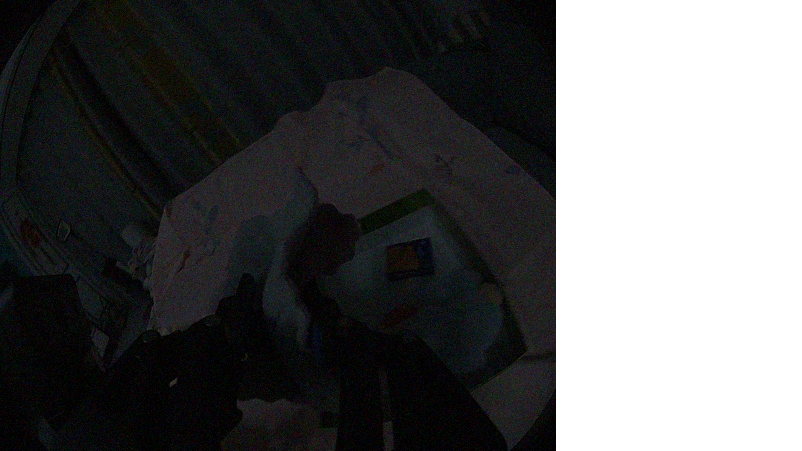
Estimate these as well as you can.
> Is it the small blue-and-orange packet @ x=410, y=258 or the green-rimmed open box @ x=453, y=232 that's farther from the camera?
small blue-and-orange packet
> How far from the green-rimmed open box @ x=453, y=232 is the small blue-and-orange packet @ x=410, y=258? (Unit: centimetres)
7.1
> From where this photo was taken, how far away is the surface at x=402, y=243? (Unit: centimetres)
27.2
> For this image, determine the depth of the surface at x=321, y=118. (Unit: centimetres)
52.7
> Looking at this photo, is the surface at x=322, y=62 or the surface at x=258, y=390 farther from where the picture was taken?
surface at x=322, y=62
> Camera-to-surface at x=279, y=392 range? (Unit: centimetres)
10.2
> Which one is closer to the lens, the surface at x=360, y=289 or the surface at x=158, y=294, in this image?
surface at x=360, y=289
